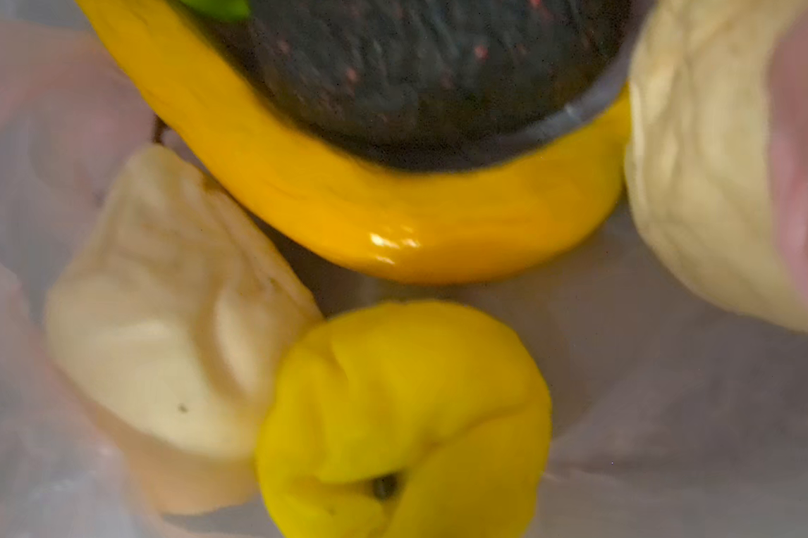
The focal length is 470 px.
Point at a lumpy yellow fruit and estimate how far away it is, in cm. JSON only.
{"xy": [402, 454], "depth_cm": 10.2}
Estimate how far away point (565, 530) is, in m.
0.144
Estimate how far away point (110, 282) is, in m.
0.109
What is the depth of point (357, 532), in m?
0.104
